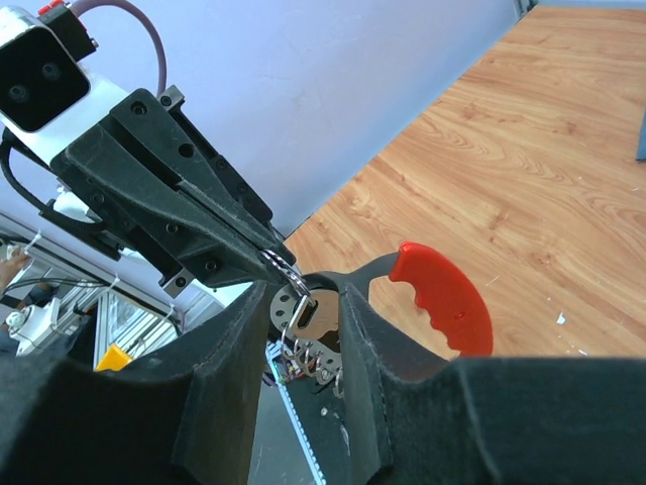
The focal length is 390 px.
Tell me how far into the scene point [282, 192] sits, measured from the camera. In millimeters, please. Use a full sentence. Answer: Relative to the camera, point [282, 192] sits at a depth of 847 millimeters.
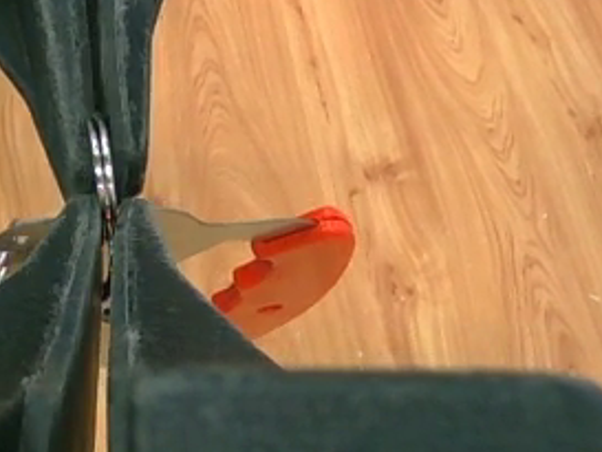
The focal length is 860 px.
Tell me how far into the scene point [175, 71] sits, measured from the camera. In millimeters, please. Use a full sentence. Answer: Relative to the camera, point [175, 71] sits at a depth of 633 millimeters.
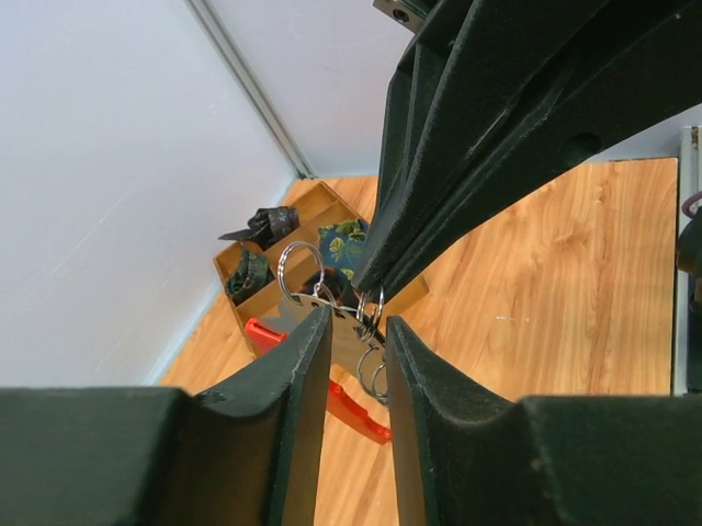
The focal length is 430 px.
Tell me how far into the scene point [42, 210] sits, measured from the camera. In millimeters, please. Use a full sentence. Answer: Relative to the camera, point [42, 210] sits at a depth of 593 millimeters.
